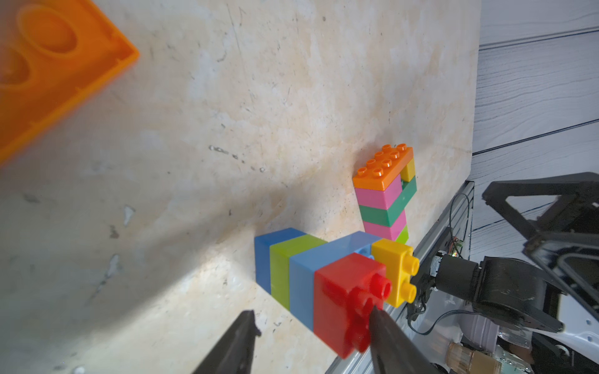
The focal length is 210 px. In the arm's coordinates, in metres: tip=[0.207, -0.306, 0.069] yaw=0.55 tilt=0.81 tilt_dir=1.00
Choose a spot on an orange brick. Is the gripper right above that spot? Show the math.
Orange brick: at (375, 177)
Spot straight below the gripper: (248, 272)
Gap right in the picture ≈ 0.108 m
Gap up in the picture ≈ 0.054 m
Picture right, in the arm's axes = (cos(yaw), sin(yaw)) = (cos(0.55), sin(0.55)) = (0.853, 0.523)
Picture up, in the arm's axes = (-sin(yaw), cos(yaw)) = (-0.523, 0.853)
Move = gap right × picture right + gap up × picture up = 0.108 × (0.853, 0.523) + 0.054 × (-0.523, 0.853) = (0.064, 0.103) m
Goal = tip + move = (0.207, -0.306) + (0.064, 0.103) = (0.271, -0.203) m
Length of the move = √(0.064² + 0.103²) = 0.121 m
Lined up (within 0.02 m)? 0.121 ≥ 0.02, so no
